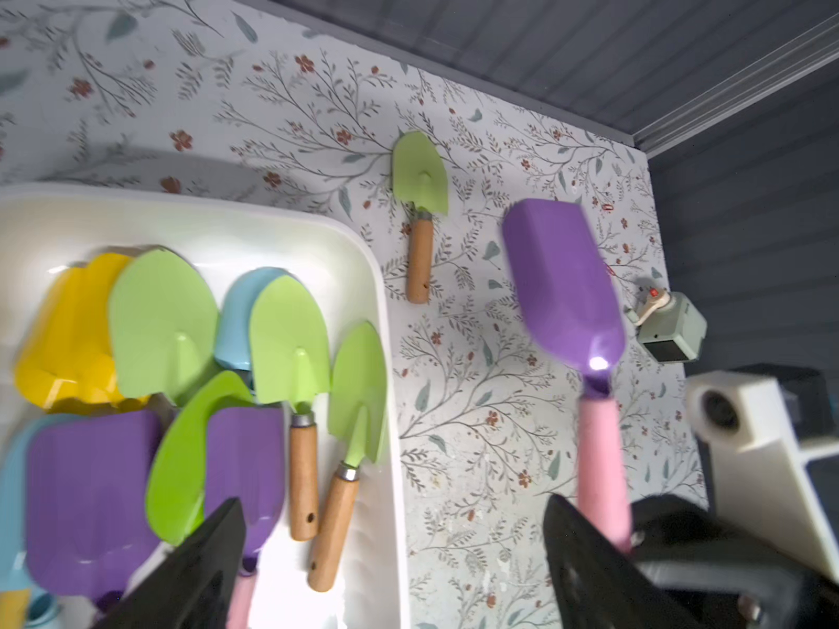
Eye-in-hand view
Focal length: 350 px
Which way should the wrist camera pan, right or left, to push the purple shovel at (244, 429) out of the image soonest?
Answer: right
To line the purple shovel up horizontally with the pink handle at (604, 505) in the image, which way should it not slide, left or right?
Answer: left
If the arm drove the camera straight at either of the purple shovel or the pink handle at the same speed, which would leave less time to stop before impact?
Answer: the pink handle
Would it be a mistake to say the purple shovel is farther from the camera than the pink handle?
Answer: no
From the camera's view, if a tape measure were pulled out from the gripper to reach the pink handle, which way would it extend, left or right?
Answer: right
